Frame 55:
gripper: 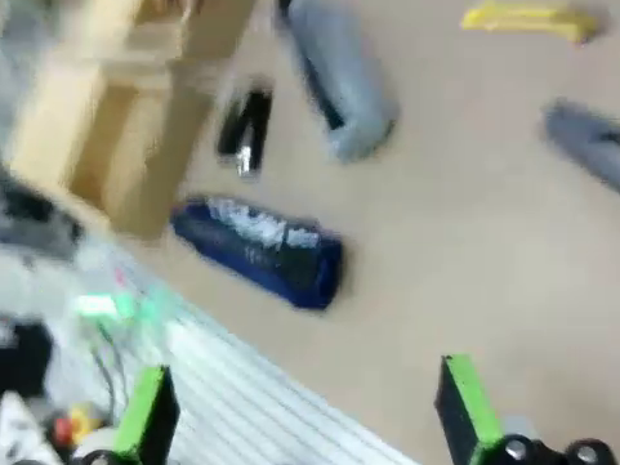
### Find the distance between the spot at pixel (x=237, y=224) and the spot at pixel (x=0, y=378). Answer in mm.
They're about 2112 millimeters apart.

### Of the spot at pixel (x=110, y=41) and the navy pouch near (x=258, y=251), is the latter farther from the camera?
no

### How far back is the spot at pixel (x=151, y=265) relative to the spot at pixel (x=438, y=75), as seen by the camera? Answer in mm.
183 millimeters more distance.

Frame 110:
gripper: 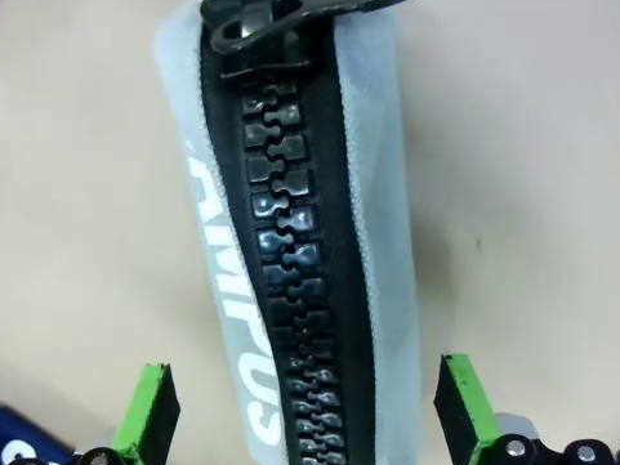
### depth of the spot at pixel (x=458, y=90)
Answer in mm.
About 187 millimeters.

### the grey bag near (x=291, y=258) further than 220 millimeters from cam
no

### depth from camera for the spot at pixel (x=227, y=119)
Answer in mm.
It's 106 millimeters away.

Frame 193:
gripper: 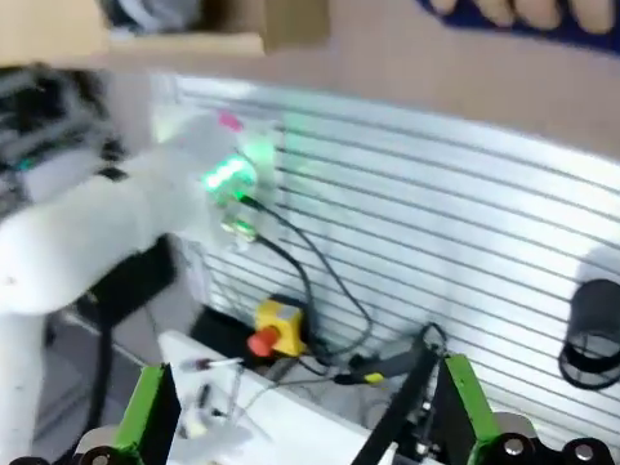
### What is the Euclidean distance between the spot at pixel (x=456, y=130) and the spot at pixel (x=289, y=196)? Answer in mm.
Around 264 millimeters.

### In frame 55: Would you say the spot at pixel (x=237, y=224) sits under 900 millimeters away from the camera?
yes

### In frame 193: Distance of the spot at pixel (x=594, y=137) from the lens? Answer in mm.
293 millimeters.

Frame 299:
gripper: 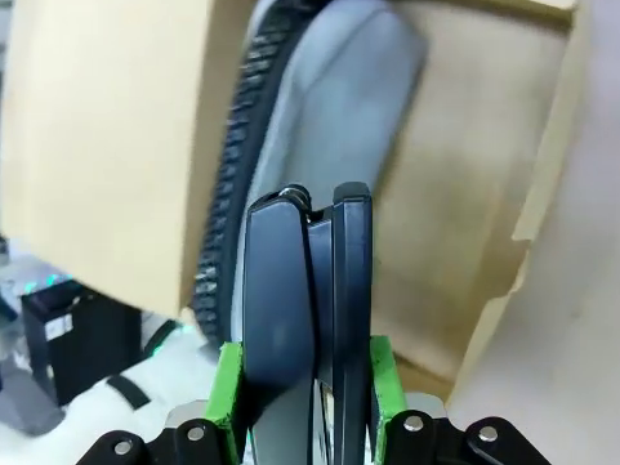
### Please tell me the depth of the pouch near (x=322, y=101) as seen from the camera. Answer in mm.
Depth: 216 millimeters.

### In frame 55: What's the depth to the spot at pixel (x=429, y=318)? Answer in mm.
Roughly 430 millimeters.

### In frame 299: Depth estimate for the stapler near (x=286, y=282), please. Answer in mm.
118 millimeters from the camera.

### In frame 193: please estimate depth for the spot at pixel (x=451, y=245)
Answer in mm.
The depth is 570 millimeters.

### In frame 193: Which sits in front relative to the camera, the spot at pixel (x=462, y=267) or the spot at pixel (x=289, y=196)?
The spot at pixel (x=462, y=267) is nearer.

